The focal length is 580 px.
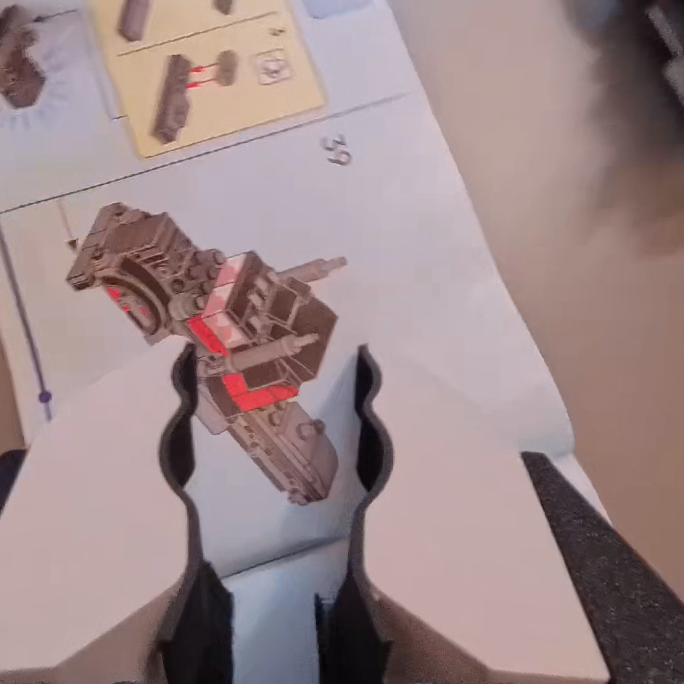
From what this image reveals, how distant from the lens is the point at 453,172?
16.5cm

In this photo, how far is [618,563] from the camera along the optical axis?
0.078 meters

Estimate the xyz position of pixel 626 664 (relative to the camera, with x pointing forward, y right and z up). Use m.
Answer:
(0.065, 0.031, -0.036)

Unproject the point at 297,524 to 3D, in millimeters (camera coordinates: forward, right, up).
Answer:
(137, -11, -44)

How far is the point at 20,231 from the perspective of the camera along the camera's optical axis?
0.477 ft

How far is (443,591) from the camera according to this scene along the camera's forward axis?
0.071 meters

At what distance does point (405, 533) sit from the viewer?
7.9cm

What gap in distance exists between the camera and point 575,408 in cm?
15.4

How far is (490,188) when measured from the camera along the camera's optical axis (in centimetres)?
16.6

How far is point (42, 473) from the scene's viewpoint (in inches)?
3.26

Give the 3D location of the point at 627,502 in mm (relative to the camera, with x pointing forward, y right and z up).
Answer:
(150, 70, -41)

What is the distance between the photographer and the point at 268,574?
0.438 feet
